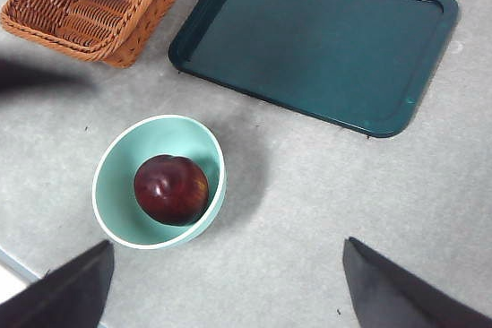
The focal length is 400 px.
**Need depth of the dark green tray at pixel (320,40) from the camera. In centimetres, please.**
Approximately 41.2 centimetres.

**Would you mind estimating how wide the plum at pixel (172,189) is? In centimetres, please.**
Approximately 6.3 centimetres.

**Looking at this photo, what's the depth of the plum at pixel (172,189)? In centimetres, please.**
Approximately 32.6 centimetres.

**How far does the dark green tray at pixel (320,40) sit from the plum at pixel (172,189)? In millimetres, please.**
Approximately 218 millimetres.

